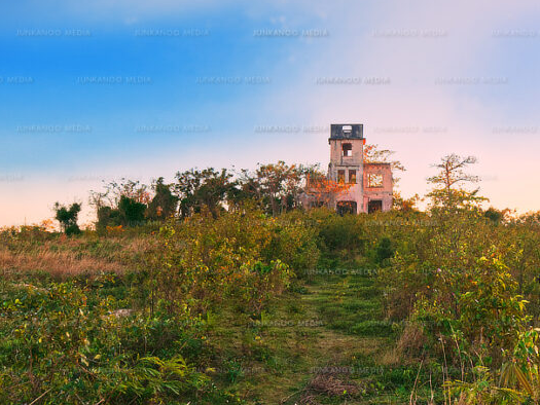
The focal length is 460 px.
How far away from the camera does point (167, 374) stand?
5.71 m

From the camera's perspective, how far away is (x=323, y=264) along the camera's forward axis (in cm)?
1753

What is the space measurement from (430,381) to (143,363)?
10.9 ft

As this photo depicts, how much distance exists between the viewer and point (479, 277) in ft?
17.3

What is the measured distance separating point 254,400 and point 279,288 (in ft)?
18.0

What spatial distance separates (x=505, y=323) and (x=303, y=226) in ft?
43.0

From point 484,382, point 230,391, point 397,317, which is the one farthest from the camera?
point 397,317

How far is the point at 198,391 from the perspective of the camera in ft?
18.4

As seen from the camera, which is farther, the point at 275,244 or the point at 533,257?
the point at 275,244

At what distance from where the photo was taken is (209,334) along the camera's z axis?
737 centimetres

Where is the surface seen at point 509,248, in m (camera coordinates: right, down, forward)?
(4.13, 0.81, 7.44)

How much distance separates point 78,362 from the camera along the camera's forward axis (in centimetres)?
463

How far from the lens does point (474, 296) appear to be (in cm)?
503

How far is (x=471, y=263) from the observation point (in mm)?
6299

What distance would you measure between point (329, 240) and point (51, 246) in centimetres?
1128

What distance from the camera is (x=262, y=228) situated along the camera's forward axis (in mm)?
12101

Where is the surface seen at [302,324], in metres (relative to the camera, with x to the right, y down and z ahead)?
(0.66, 2.30, 8.82)

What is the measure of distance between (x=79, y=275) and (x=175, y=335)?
708cm

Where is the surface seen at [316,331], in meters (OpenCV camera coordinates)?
(0.86, 2.32, 8.37)

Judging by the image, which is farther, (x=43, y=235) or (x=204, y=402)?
(x=43, y=235)

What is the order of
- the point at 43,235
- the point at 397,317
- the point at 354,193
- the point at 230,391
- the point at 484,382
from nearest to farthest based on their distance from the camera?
the point at 484,382
the point at 230,391
the point at 397,317
the point at 43,235
the point at 354,193

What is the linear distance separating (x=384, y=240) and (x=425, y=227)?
18.1 ft

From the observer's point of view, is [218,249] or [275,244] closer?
[218,249]
